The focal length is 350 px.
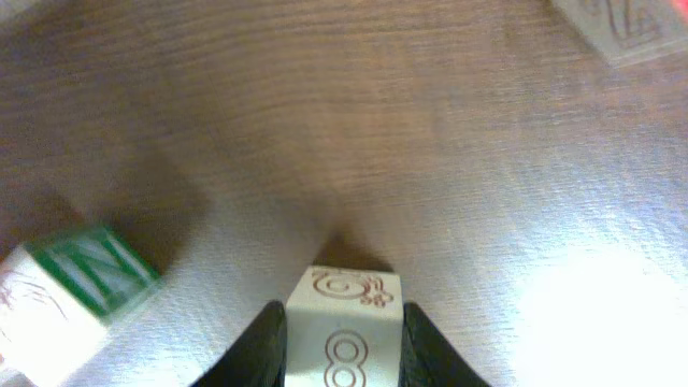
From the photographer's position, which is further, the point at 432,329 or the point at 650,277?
the point at 650,277

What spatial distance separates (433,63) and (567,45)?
0.127ft

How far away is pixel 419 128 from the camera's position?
10.8 cm

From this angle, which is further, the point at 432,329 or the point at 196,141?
the point at 196,141

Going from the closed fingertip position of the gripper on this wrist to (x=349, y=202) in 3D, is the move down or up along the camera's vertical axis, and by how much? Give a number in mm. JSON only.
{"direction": "up", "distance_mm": 32}

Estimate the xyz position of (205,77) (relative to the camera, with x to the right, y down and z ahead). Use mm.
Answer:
(-43, -36, 111)

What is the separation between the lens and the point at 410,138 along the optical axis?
10.9 centimetres

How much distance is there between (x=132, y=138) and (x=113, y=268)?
4.3cm

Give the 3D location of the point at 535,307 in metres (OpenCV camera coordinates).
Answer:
(0.064, 0.038, 0.114)

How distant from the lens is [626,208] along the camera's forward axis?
0.107m

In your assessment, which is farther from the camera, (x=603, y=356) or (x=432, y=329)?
(x=603, y=356)

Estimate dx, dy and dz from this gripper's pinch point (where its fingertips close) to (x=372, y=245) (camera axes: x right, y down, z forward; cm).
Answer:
(1.1, -1.7, 2.0)

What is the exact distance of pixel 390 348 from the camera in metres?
0.082

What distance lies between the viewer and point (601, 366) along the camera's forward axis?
11.6cm

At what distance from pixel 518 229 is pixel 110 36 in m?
0.145

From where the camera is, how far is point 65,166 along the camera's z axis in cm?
11.9

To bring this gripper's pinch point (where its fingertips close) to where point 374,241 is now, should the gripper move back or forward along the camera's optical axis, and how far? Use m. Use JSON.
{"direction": "forward", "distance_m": 0.020}

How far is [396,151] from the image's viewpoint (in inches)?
4.32

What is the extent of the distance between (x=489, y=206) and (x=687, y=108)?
6.2 cm

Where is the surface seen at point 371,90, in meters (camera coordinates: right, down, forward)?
(0.009, -0.031, 0.107)

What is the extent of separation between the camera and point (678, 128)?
0.336ft

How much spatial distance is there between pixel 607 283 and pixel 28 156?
19.9cm

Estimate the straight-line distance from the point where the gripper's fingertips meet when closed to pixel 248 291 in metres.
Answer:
0.041

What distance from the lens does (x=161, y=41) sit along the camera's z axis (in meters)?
0.110

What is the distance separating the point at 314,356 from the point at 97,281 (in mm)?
70
